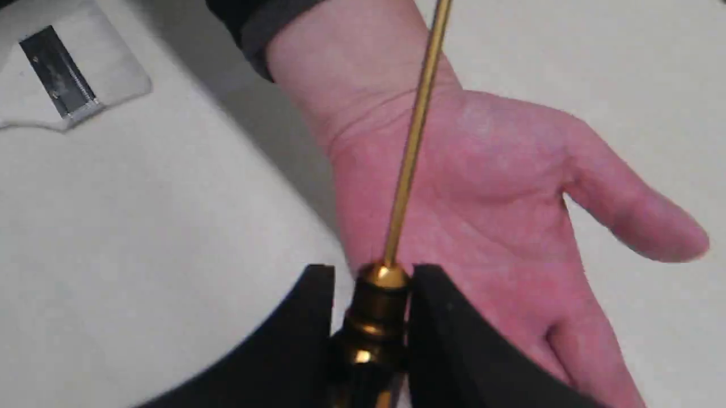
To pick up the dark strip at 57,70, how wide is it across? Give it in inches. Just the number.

1.1

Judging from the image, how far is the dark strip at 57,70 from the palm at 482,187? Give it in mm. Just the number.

360

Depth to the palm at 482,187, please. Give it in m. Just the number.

0.173

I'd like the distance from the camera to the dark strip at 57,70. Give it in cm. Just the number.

38.9

